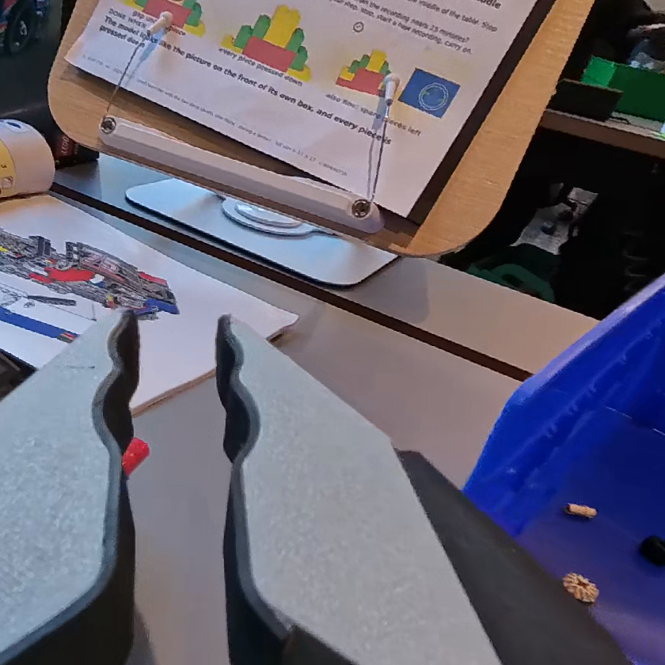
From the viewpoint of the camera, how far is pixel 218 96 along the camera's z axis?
0.456 metres

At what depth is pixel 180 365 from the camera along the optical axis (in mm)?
336

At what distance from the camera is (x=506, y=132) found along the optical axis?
17.65 inches

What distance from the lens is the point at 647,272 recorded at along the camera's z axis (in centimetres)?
179.5

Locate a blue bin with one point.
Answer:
(570,405)

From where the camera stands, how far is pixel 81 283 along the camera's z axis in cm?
38.2

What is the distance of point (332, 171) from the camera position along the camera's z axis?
0.443 meters

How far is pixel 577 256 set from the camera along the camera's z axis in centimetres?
192.6
